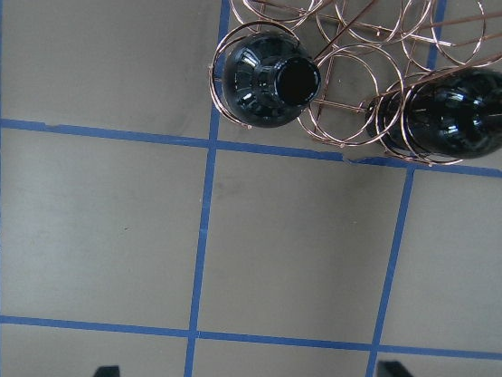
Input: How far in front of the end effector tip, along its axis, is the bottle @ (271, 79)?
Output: 8.8 cm.
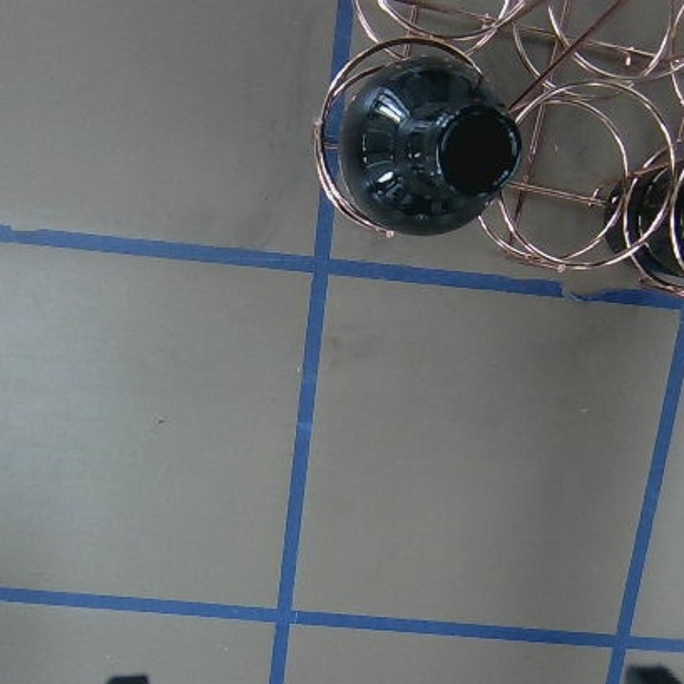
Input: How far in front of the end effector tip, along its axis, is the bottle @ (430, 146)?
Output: 8.7 cm.
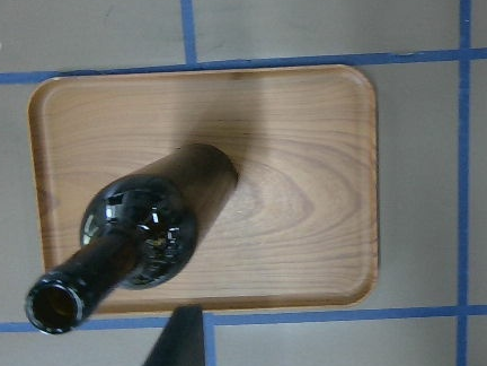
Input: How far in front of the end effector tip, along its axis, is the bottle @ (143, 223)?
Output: 14.9 cm.
